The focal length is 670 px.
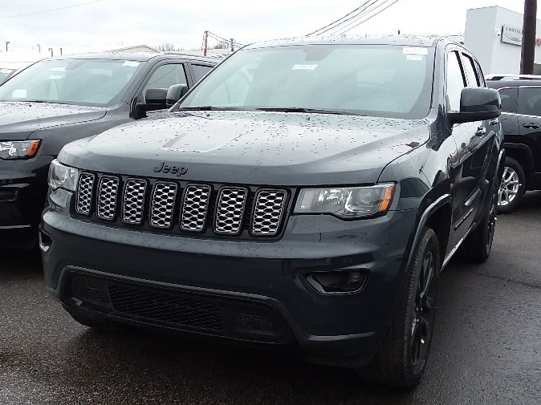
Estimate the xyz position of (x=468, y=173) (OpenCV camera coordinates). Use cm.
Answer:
(127, -18, 440)

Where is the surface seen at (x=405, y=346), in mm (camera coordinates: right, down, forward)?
(623, 664, 3109)

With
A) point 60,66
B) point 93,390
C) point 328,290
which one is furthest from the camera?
point 60,66

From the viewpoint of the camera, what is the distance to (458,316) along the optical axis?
4.69 meters

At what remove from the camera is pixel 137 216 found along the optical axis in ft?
9.77

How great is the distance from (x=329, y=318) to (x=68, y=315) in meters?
2.22

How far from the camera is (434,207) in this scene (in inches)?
131

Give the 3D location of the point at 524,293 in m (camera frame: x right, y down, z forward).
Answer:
(1.97, 0.71, 5.30)

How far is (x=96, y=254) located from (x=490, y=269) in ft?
13.4

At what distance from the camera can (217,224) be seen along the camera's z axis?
284 cm

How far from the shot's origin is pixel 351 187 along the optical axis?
9.22 feet

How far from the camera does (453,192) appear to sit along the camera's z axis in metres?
3.83

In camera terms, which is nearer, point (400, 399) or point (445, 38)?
point (400, 399)

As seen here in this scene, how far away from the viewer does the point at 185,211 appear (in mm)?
2885

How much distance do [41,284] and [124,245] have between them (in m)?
2.35

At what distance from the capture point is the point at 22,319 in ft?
13.9

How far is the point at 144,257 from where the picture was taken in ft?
9.37

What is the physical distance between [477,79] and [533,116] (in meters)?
3.57

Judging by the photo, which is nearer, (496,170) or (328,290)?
(328,290)

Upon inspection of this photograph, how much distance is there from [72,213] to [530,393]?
2502mm

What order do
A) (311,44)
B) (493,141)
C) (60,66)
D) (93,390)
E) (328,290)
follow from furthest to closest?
(60,66)
(493,141)
(311,44)
(93,390)
(328,290)

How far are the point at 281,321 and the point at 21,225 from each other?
2.77 meters

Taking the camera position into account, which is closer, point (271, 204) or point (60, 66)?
point (271, 204)
